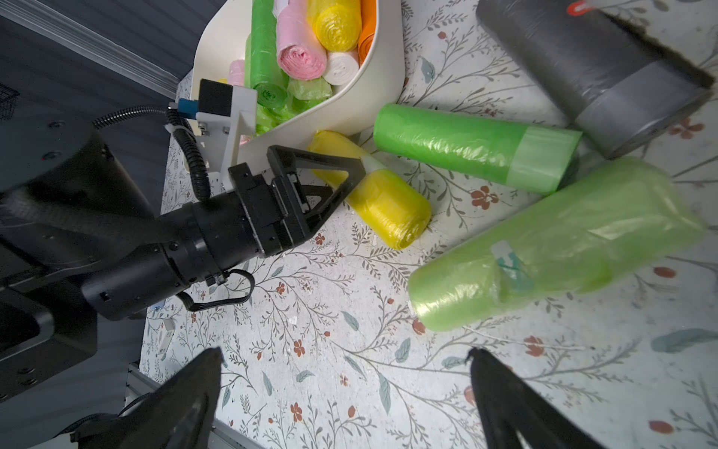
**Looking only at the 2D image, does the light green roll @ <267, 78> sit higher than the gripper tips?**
yes

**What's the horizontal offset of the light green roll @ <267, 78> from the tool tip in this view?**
left: 0.092 m

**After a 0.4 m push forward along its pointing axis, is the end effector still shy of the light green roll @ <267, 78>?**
no

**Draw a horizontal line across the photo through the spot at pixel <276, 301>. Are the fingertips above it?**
no

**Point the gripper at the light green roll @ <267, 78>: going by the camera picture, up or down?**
up

